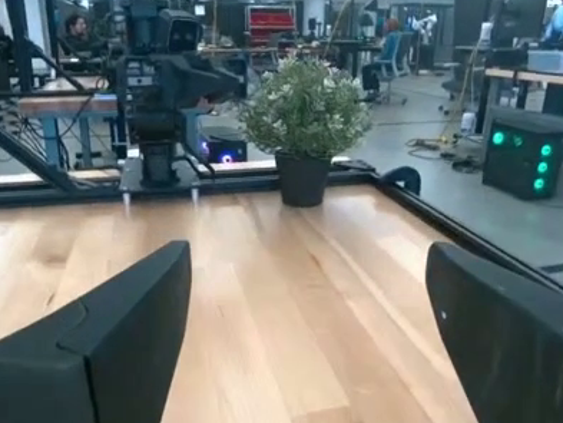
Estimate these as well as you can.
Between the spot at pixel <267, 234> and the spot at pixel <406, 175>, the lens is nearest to the spot at pixel <267, 234>.
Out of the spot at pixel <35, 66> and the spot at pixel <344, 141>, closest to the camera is the spot at pixel <344, 141>.
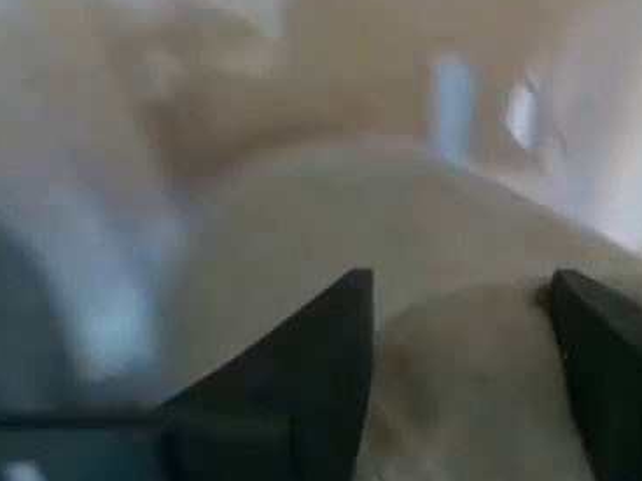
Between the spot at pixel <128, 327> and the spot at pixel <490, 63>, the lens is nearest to the spot at pixel <490, 63>.
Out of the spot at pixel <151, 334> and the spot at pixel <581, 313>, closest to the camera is the spot at pixel <581, 313>.
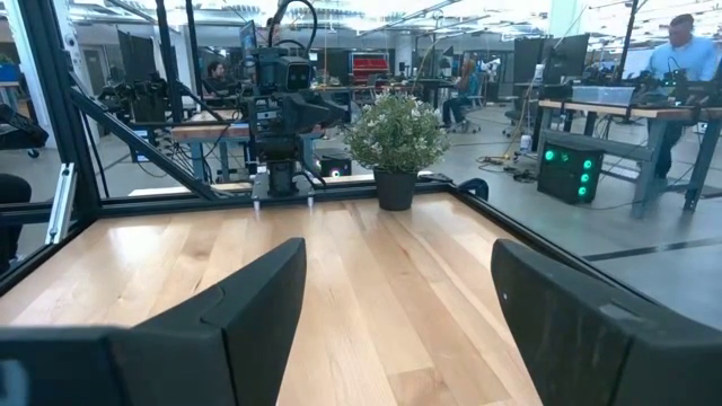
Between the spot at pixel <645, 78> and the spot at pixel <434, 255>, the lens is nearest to the spot at pixel <434, 255>.
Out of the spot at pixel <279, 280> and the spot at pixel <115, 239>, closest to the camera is the spot at pixel <279, 280>.
